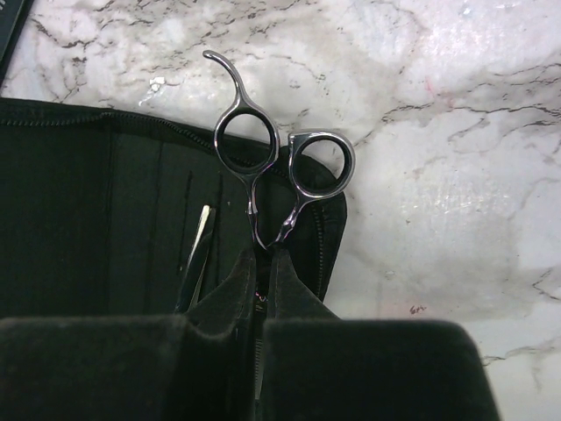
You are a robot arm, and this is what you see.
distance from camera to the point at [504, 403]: 16.8 cm
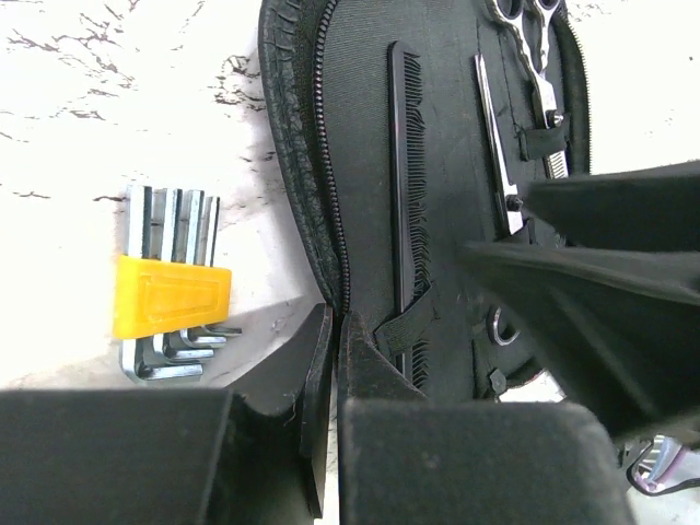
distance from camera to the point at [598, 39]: 26.5 cm
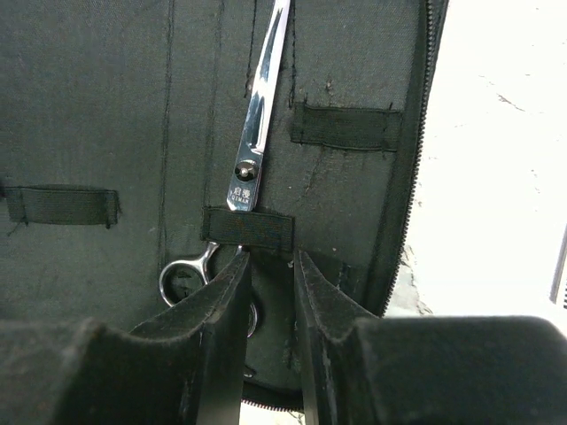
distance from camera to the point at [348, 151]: 13.8 cm
